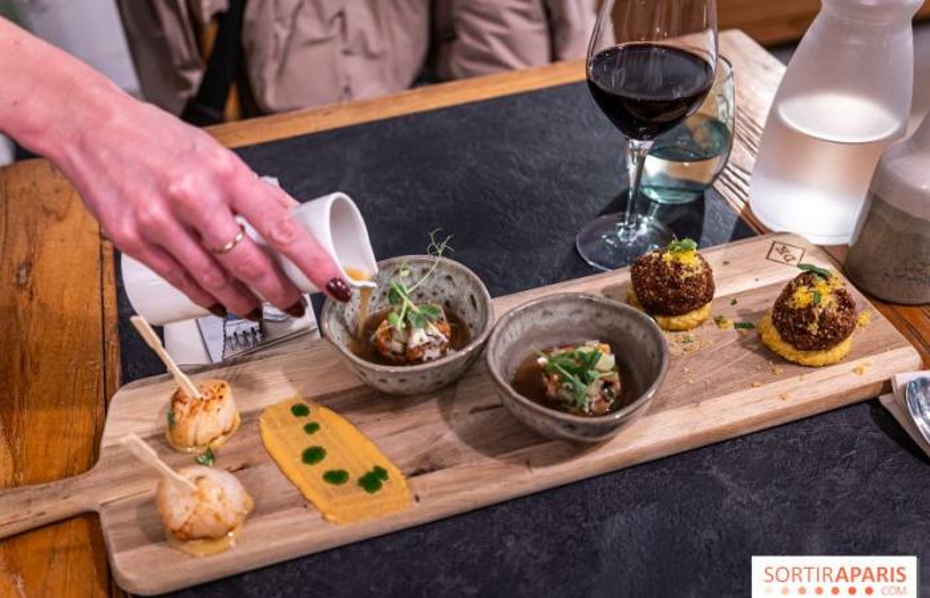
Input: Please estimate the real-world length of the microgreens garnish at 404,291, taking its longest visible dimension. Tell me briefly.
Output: Estimated 5.9 centimetres.
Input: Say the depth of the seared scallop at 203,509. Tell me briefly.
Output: 61.3 centimetres, roughly.
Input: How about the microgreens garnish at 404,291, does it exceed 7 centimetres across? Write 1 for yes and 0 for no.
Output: 0
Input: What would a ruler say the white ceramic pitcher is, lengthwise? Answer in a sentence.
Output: That's around 13.4 centimetres.
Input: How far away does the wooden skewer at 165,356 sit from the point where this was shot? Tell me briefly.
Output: 65.7 centimetres.
